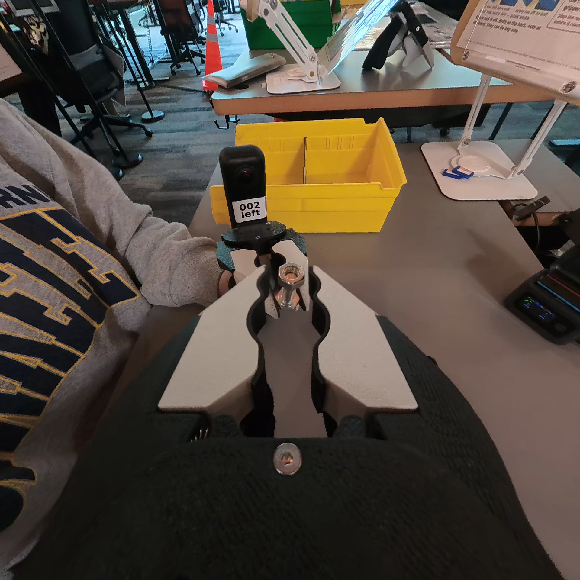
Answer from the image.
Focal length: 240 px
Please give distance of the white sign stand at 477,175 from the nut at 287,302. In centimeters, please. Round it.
55 cm.
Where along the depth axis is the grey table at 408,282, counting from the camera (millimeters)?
362 mm.
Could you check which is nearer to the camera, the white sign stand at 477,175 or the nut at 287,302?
The nut.
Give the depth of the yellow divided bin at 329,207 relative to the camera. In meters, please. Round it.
0.38 m.
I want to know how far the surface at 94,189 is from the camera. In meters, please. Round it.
0.32 m.
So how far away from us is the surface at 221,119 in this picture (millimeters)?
2463 mm.
